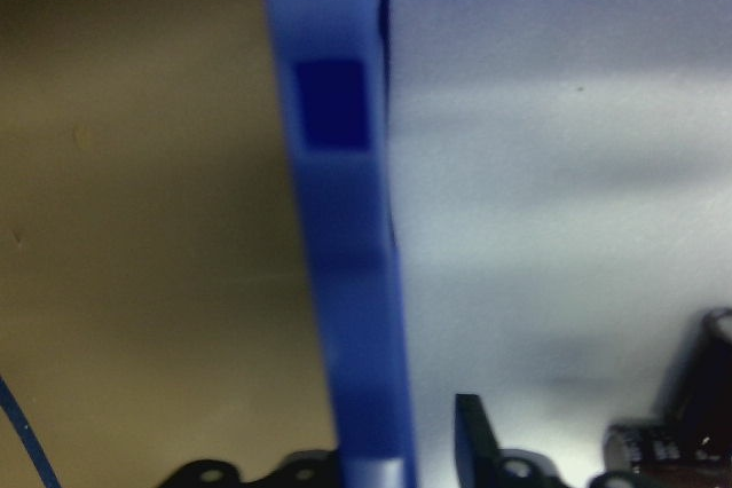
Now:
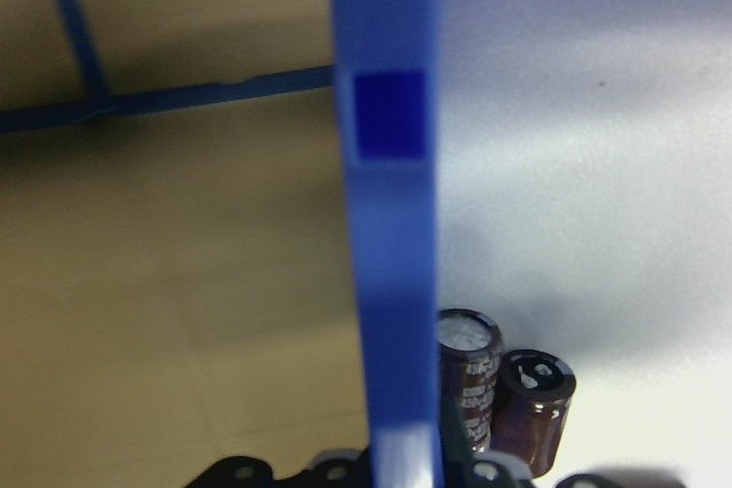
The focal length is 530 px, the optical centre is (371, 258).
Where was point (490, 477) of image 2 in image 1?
on the gripper
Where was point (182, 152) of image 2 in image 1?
out of view
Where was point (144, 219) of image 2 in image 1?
out of view
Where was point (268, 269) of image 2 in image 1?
out of view
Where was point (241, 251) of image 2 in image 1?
out of view
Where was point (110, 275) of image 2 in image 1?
out of view
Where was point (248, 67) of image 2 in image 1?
out of view
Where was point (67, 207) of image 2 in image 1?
out of view
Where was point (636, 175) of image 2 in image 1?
out of view
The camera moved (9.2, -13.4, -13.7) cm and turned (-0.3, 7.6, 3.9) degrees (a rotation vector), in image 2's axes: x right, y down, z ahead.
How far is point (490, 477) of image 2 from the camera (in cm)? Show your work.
In image 1: it moves with the camera, so can't triangulate
Estimated depth: about 10.8 cm
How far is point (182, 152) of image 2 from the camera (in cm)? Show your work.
In image 1: out of view, so can't triangulate
Estimated depth: about 24.5 cm
